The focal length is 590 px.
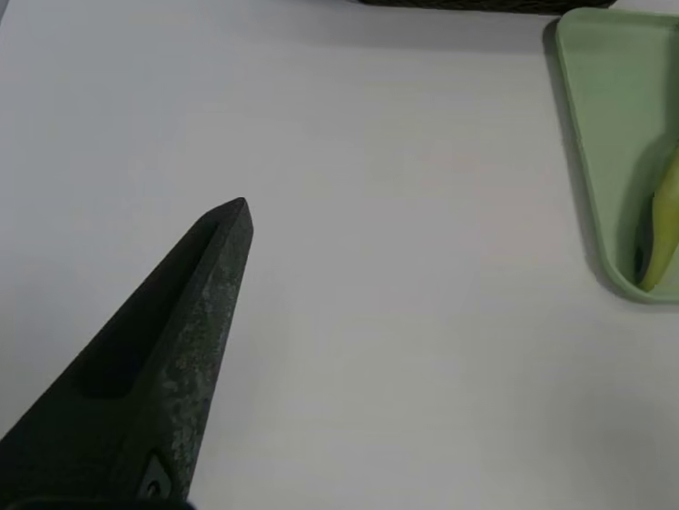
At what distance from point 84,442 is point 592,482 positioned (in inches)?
12.42

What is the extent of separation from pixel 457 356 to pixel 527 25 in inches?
11.79

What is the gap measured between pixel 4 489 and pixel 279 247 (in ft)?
1.027

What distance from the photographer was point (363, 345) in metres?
0.353

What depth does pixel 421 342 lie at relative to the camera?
0.354m

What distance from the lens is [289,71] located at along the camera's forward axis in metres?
0.447

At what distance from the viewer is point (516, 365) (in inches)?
13.65

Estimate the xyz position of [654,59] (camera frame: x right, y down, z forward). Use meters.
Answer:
(0.267, -0.166, 0.459)

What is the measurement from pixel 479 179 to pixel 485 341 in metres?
0.119

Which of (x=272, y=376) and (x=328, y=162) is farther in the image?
(x=328, y=162)

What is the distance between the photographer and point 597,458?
0.322 m

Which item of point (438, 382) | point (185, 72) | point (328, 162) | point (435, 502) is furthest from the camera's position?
point (185, 72)

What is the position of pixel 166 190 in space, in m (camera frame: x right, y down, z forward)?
(-0.111, -0.042, 0.400)

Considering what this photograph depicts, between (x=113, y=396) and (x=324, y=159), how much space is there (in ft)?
1.118

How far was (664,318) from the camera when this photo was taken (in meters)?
0.359

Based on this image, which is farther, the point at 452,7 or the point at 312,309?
the point at 452,7

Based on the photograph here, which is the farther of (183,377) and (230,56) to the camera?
(230,56)

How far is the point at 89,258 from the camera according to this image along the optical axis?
0.377 m

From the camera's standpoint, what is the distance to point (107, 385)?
8.4 centimetres

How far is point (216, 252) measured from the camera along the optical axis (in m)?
0.108

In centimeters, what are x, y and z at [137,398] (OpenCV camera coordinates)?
(-2.6, 1.8, 8.0)

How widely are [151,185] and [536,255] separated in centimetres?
25.9

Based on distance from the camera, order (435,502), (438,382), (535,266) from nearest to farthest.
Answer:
(435,502), (438,382), (535,266)
